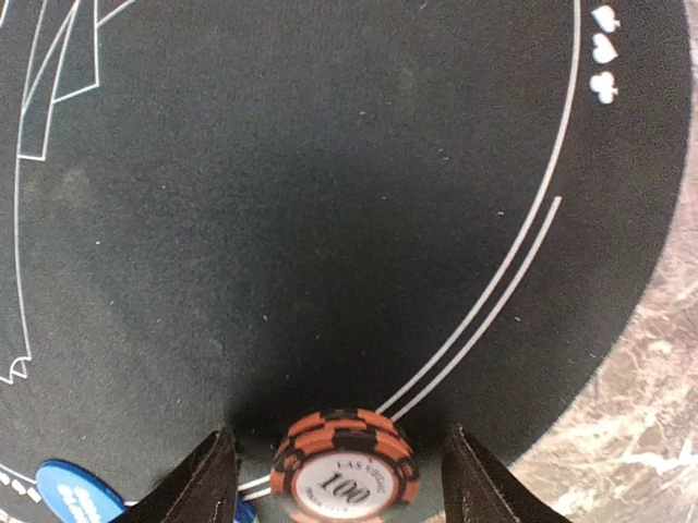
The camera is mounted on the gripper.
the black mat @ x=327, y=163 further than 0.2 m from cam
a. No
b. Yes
a. No
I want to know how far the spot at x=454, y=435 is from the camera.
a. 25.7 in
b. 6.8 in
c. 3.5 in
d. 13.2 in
c. 3.5 in
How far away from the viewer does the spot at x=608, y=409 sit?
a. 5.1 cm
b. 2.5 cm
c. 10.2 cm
c. 10.2 cm
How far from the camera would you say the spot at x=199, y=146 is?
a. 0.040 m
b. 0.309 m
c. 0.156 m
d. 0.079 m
d. 0.079 m
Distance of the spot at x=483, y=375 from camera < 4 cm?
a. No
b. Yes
a. No
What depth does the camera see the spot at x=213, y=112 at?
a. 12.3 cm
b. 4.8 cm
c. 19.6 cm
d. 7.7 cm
d. 7.7 cm
